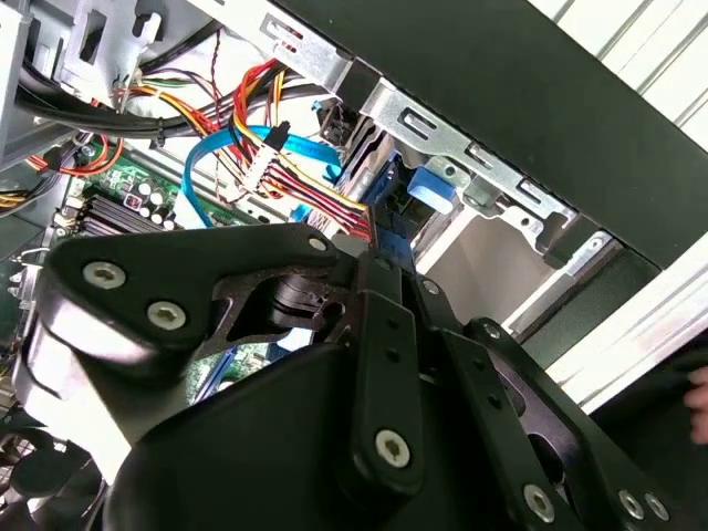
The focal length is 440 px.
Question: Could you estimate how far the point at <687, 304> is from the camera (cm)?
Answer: It's 37.7 cm away.

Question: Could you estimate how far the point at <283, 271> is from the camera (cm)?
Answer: It's 10.3 cm away.

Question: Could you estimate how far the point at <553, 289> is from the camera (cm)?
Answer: It's 16.7 cm away.

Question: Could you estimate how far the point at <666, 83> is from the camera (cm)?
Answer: It's 28.7 cm away.

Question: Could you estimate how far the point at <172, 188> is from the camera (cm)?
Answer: It's 30.7 cm away.

